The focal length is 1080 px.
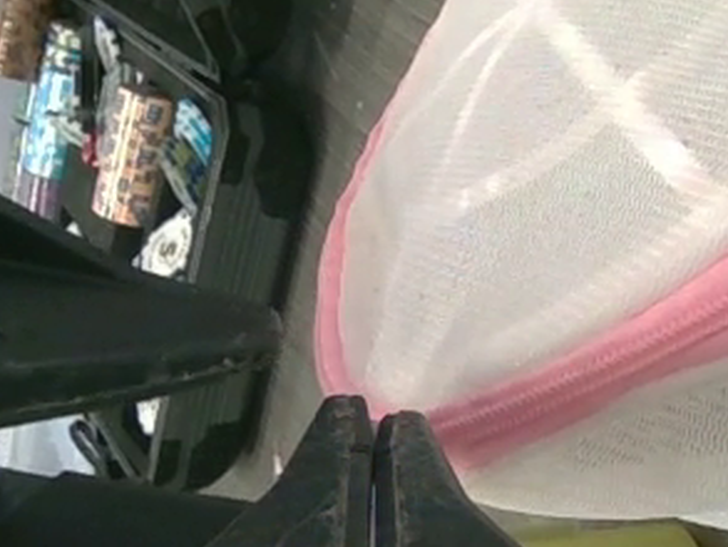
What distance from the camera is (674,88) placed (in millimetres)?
154

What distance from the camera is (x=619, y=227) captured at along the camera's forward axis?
0.151 metres

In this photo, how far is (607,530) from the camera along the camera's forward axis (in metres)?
0.301

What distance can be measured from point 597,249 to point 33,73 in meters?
0.600

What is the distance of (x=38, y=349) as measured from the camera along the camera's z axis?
157mm

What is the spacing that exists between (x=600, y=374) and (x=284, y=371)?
40.6cm

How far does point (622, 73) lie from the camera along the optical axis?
16.2 centimetres

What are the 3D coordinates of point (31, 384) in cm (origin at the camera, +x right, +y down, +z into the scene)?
(-4.7, 1.6, 15.3)

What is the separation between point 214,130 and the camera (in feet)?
1.635

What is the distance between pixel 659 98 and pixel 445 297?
44 millimetres

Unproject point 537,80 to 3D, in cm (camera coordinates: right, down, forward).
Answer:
(2.8, -3.1, 17.4)

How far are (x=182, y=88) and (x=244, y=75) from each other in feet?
0.163

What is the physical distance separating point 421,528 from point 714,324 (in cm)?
6.2

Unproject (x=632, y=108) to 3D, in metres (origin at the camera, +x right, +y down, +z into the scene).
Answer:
(0.040, -0.024, 0.158)

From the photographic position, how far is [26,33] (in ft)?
2.222

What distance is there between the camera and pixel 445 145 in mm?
185

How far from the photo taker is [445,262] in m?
0.173
